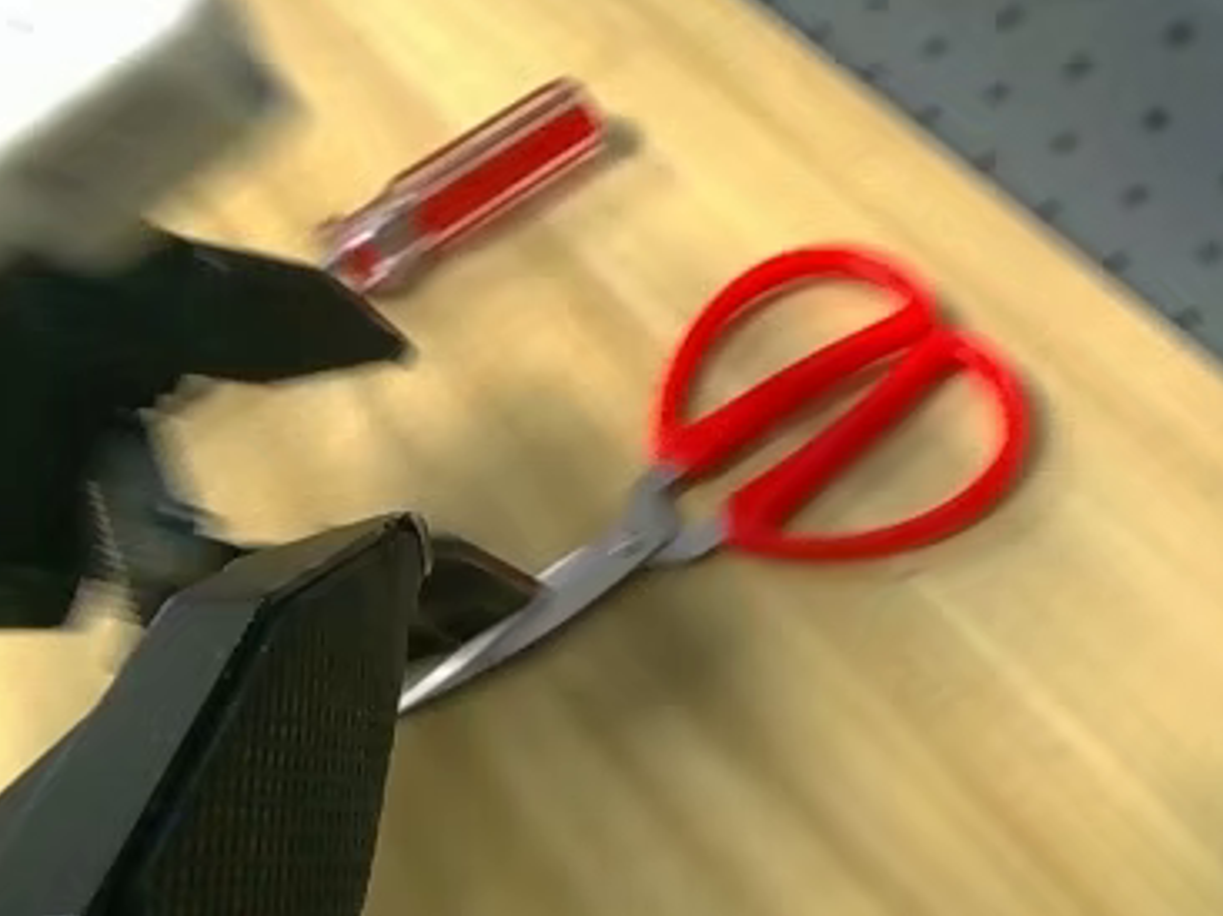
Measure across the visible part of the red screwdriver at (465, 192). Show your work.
Actual size ≈ 2.4 cm
Edge pixels: (439, 151), (486, 224)
Size in the image = √((486 - 439)² + (224 - 151)²) = 87 px
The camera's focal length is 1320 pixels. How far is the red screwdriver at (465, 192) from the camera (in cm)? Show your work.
Distance from the camera = focal length · actual size / size in the image = 1320 · 2.4 / 87 = 36.4 cm
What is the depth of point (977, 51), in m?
0.332
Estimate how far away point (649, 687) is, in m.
0.290
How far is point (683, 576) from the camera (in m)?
0.305
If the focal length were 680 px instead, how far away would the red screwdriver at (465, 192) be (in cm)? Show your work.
Distance from the camera = focal length · actual size / size in the image = 680 · 2.4 / 87 = 18.8 cm
